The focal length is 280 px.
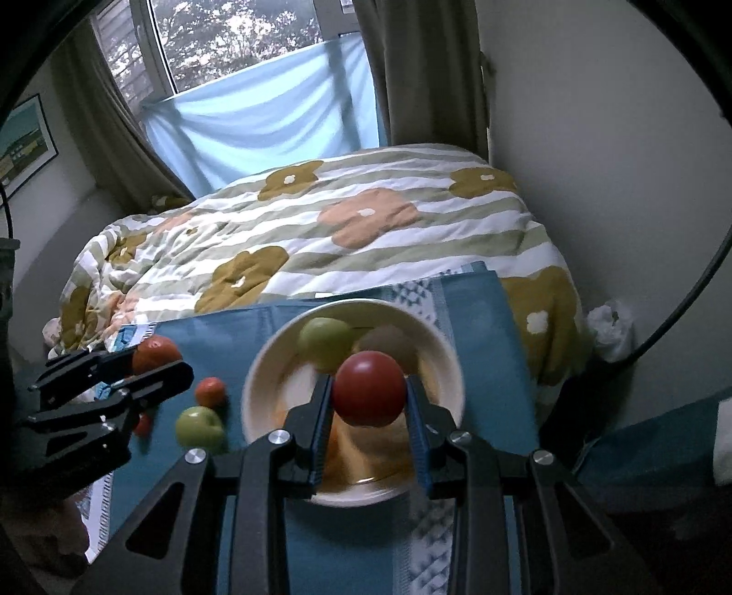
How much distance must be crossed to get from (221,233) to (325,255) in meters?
0.495

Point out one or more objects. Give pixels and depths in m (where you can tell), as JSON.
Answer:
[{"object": "small red-orange fruit", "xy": [211, 392], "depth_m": 0.258}, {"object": "green apple", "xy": [199, 427], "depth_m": 0.216}, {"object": "dark red apple", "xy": [369, 388], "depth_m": 0.103}, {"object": "window", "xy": [238, 46]}, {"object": "bowl", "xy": [261, 371], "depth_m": 0.263}]

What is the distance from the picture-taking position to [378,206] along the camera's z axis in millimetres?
788

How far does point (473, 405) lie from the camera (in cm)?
23.1

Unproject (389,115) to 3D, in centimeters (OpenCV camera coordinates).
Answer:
(10.7, -94.4, 110.0)

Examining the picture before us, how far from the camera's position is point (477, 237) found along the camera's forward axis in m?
0.630

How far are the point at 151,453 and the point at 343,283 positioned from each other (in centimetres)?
51.8

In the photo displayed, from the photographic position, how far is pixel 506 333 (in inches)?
10.39

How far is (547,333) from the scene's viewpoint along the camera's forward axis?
45.1 centimetres

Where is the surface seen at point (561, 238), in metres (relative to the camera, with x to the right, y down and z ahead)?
(0.652, -0.249, 0.752)

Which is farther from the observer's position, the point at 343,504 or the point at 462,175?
the point at 462,175

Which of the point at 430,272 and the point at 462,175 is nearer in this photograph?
the point at 430,272

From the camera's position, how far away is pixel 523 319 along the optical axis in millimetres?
474

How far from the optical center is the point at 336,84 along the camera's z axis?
1.050m

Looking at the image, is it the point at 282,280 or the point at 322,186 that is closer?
the point at 282,280

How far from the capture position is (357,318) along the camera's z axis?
0.969 feet

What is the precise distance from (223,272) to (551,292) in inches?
33.50

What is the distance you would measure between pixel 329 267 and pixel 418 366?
0.484 metres
